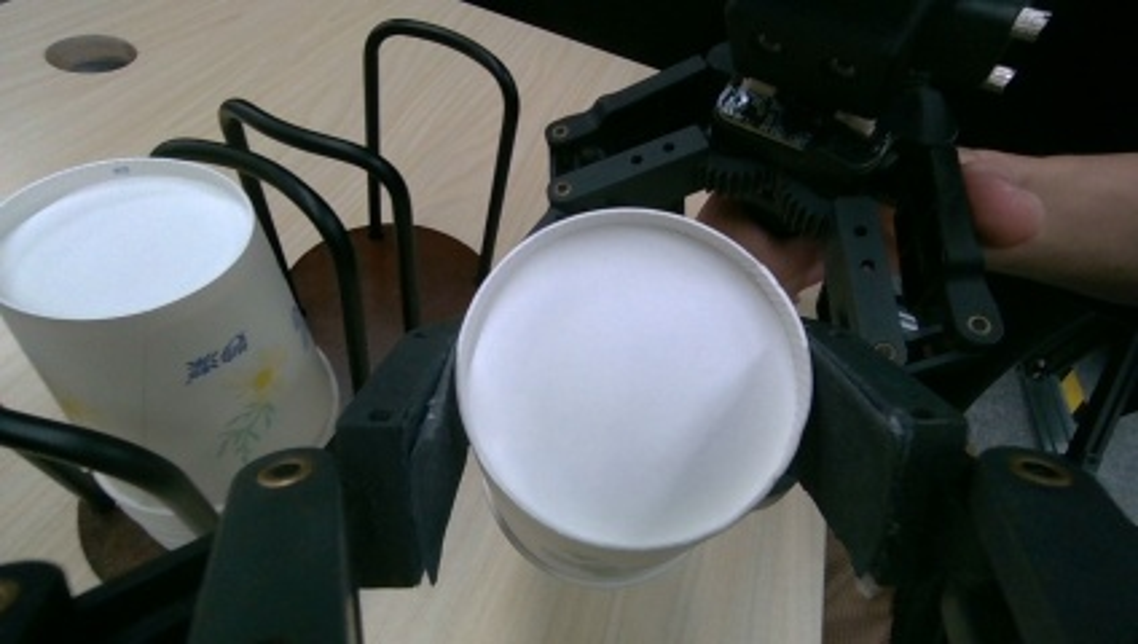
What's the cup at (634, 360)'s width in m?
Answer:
Approx. 0.051 m.
